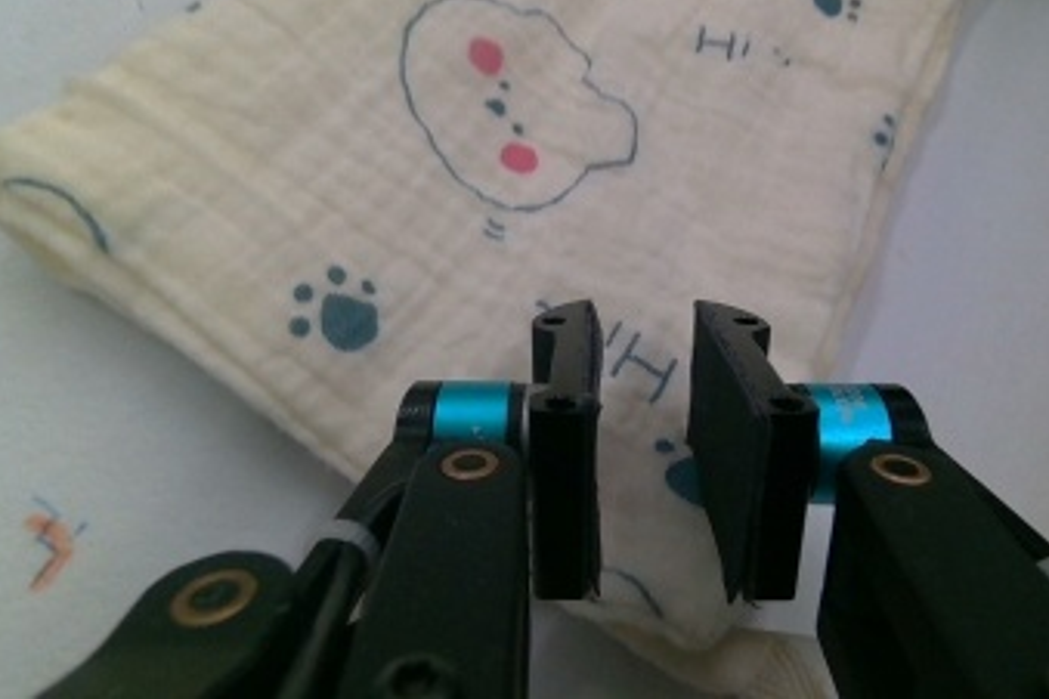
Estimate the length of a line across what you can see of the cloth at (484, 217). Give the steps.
Physical size ≈ 14.0 cm
Edges: (70, 96), (842, 322)
Size in the image = sqrt((842 - 70)^2 + (322 - 96)^2) = 804 px
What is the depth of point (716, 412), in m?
0.087
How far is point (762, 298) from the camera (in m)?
0.141
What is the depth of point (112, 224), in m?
0.089
